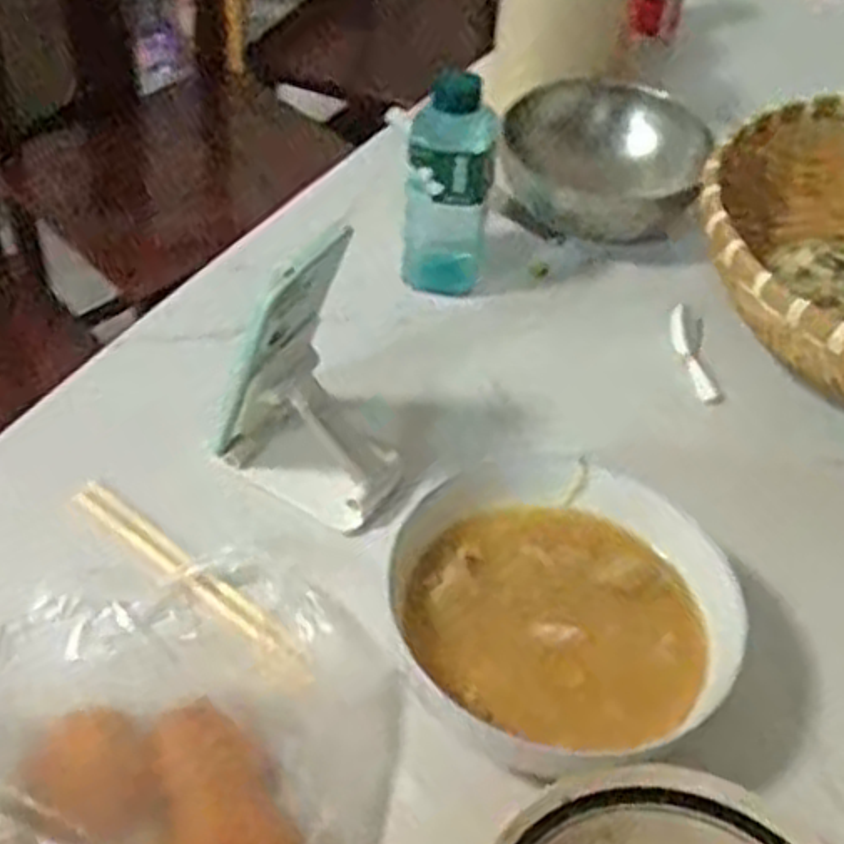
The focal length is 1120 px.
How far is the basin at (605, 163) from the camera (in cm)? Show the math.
Endpoints: (498, 148), (712, 148)
Physical span ≈ 16.4 cm
Apparent span = 712 - 498 = 214 px
Distance = focal length × physical span / apparent span = 1120 × 16.4 / 214 = 85.8 cm
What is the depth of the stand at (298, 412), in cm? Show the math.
Endpoints: (296, 259), (354, 535)
Physical span ≈ 16.0 cm
Apparent span = √((354 - 296)² + (535 - 259)²) = 282 px
Distance = focal length × physical span / apparent span = 1120 × 16.0 / 282 = 63.5 cm
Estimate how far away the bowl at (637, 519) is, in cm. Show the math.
Endpoints: (389, 611), (748, 611)
Physical span ≈ 18.7 cm
Apparent span = 748 - 389 = 359 px
Distance = focal length × physical span / apparent span = 1120 × 18.7 / 359 = 58.3 cm
